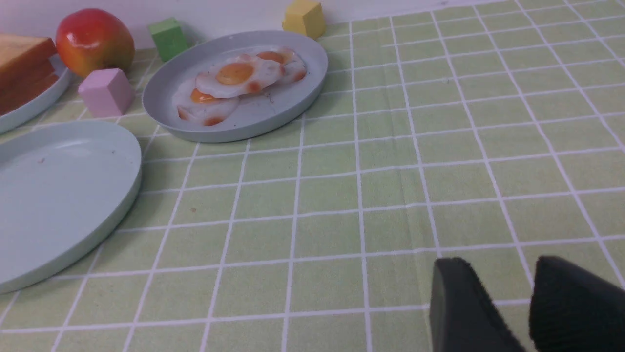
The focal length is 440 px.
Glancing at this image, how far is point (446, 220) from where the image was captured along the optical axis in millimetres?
298

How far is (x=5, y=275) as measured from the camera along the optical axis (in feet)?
1.041

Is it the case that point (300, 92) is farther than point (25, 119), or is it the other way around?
point (25, 119)

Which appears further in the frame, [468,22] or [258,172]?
[468,22]

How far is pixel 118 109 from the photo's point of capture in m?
0.451

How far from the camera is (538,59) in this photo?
16.49 inches

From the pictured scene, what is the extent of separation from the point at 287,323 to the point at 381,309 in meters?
0.056

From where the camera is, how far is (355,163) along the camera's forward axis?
1.157ft

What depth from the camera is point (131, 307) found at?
0.936 feet

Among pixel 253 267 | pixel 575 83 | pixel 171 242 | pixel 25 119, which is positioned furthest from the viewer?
pixel 25 119

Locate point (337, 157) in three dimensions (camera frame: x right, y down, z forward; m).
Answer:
(0.013, -0.022, 0.361)

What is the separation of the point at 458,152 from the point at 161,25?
0.379 m

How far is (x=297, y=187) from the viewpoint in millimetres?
343

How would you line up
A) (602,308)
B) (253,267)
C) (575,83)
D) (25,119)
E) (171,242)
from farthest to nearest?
(25,119)
(575,83)
(171,242)
(253,267)
(602,308)

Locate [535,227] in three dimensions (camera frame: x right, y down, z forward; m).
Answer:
(0.136, 0.028, 0.284)

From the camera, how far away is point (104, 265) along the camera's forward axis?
314 mm

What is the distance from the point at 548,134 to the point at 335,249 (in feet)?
0.628

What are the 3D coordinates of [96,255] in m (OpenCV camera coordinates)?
(-0.162, 0.052, 0.321)

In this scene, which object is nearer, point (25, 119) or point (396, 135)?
point (396, 135)

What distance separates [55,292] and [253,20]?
1.242ft

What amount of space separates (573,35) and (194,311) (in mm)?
431

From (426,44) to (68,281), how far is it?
393mm

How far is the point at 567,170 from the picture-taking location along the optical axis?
31.4cm
